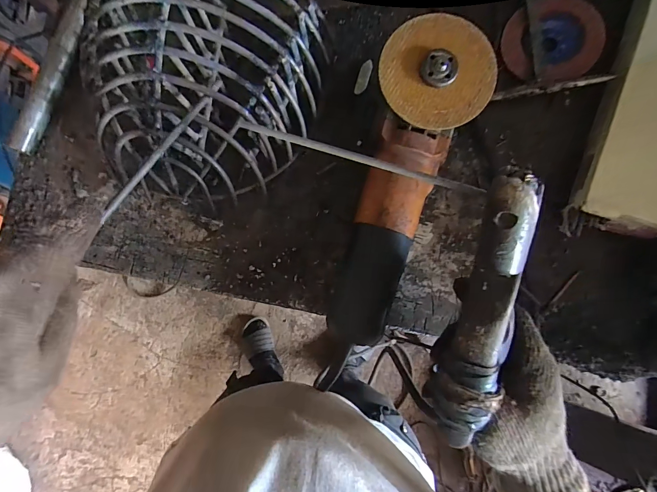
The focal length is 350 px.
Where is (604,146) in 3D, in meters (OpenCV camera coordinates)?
(0.256, -0.092, 0.338)

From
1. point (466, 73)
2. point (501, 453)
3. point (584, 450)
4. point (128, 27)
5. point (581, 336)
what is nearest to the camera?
point (501, 453)

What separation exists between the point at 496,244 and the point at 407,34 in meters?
0.209

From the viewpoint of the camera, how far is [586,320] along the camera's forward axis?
0.353m

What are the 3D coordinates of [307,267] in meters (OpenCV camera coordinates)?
(-0.023, 0.023, 0.367)

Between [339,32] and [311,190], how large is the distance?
18.2 cm

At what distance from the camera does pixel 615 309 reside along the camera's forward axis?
1.147 ft

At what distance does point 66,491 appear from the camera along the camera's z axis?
1184 mm

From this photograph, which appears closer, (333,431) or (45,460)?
(333,431)

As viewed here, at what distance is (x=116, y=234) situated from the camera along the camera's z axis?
0.361 m

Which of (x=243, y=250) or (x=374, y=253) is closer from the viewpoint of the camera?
(x=374, y=253)

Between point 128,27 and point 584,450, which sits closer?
point 128,27

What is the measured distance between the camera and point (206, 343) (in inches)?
48.48

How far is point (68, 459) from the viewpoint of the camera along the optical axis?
118.4 cm

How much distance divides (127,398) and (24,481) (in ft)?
1.446

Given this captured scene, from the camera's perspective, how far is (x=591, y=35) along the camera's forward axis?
0.361m

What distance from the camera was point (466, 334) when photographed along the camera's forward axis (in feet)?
0.618

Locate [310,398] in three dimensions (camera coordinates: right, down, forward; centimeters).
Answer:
(-1.7, 14.5, 32.1)

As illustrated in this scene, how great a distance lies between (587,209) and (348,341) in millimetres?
253

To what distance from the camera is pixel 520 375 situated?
241mm

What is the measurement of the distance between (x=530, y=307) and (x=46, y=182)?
0.513 meters

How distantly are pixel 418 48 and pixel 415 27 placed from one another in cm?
1.9

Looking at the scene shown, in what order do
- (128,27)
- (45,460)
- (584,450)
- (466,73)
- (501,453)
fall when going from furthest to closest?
(45,460)
(584,450)
(466,73)
(128,27)
(501,453)
